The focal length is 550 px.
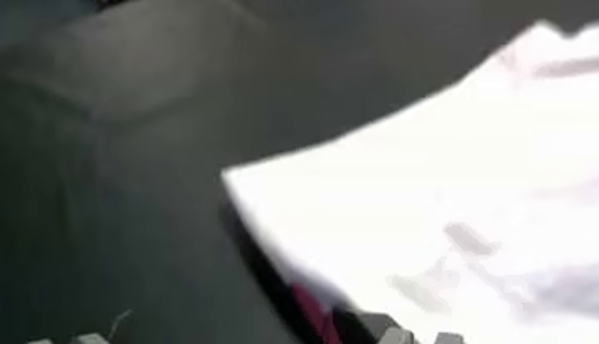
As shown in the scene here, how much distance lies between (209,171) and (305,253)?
112 millimetres

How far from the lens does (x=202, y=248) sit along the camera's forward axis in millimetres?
295

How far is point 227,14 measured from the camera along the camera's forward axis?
0.49 meters

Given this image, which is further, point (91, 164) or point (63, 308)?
point (91, 164)

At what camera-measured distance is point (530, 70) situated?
1.168ft

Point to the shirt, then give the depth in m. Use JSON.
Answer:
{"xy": [545, 219], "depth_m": 0.257}

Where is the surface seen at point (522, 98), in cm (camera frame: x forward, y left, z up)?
(34.1, -12.7, 4.2)

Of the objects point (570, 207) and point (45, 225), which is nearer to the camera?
point (570, 207)

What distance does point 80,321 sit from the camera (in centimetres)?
26.2

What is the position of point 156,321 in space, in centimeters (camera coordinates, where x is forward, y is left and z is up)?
(26.2, 7.2, -7.5)

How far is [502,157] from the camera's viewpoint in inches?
11.75

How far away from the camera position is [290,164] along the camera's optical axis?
1.022 ft

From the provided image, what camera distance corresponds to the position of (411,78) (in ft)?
1.32

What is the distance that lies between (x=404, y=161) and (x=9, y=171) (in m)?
0.26

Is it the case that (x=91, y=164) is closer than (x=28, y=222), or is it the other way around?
(x=28, y=222)

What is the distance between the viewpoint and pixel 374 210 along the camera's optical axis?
0.28m

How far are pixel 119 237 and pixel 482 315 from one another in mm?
193

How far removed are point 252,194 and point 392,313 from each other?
0.09m
